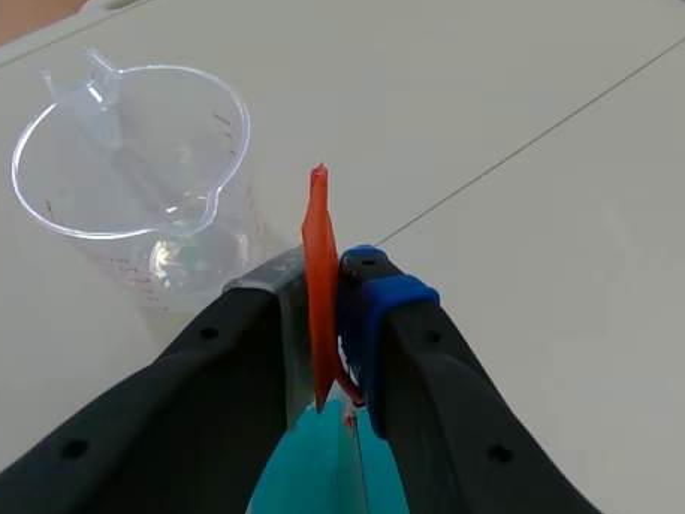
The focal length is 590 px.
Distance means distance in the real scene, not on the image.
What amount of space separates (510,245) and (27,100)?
1.015ft

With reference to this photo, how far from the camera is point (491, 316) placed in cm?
29.0

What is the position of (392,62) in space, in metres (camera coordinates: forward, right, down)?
(0.379, 0.033, -0.127)

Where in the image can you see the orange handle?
(317,281)

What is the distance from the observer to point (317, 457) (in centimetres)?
24.6

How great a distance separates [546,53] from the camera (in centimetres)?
37.4

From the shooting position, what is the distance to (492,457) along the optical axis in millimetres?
66

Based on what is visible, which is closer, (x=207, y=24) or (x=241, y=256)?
(x=241, y=256)

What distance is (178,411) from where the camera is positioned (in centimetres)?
7.6

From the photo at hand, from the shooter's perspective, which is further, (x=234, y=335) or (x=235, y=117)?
(x=235, y=117)

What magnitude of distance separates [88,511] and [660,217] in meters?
0.32

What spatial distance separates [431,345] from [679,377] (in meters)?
0.24

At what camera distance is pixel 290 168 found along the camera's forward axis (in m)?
0.34

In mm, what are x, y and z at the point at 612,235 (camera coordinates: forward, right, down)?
(307, 147, -12)

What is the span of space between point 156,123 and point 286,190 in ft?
0.26

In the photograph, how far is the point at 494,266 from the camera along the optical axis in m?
0.30

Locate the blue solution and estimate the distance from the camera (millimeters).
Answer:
[311,499], 239 millimeters

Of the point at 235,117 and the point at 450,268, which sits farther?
the point at 450,268

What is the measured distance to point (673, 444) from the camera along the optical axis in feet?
0.83
